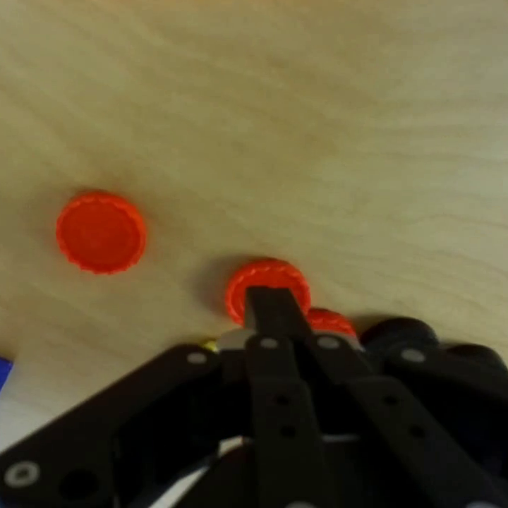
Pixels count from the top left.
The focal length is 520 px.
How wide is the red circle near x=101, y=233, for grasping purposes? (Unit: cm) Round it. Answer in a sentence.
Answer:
The physical width of the red circle near x=101, y=233 comes out to 3 centimeters.
